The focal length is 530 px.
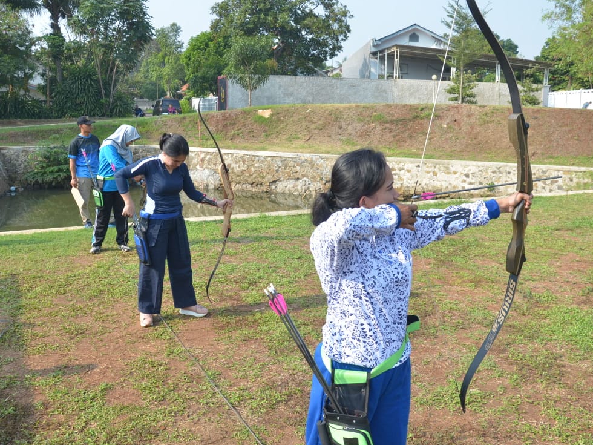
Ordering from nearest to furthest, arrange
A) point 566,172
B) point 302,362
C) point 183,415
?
point 183,415 < point 302,362 < point 566,172

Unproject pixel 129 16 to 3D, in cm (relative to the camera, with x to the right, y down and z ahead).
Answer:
(-876, -1084, 2864)

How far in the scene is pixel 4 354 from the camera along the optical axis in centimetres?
423

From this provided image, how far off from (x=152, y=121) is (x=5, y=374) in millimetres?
21578

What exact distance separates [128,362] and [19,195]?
16267mm

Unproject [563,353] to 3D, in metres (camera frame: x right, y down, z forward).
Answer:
(2.05, 1.01, 4.00)

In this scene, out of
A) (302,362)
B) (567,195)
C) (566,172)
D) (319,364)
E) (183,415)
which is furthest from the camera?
(566,172)

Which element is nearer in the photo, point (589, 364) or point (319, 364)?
point (319, 364)

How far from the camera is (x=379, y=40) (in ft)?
115

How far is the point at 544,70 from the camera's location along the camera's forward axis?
32.1 metres

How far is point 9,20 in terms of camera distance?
82.2 ft

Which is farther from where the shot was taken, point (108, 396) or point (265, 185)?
point (265, 185)

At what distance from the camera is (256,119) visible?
934 inches

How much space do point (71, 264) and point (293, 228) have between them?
3.34 metres

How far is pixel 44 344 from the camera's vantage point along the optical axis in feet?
14.6

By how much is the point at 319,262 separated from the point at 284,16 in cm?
3581

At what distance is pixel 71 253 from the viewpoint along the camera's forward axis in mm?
7268

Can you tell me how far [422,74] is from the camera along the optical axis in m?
34.9

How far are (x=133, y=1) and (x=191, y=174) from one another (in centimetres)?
1409

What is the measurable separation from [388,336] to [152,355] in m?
2.76

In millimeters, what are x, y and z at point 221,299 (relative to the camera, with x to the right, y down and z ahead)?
(-753, 779, 5447)

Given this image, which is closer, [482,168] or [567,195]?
[567,195]

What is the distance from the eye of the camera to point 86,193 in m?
9.02
